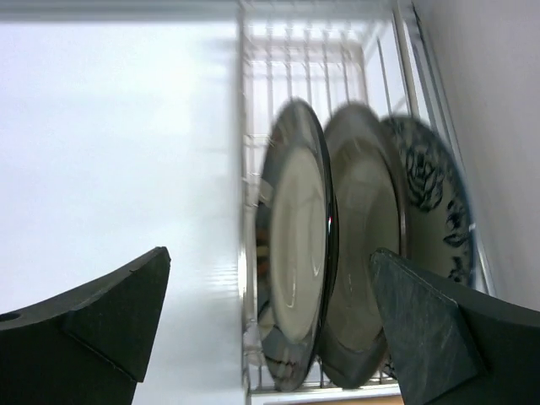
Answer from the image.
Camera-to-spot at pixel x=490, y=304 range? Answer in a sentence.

The camera is 3.2 in from the spot at pixel x=490, y=304.

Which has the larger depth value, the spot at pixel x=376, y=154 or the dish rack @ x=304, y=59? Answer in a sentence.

My answer is the dish rack @ x=304, y=59.

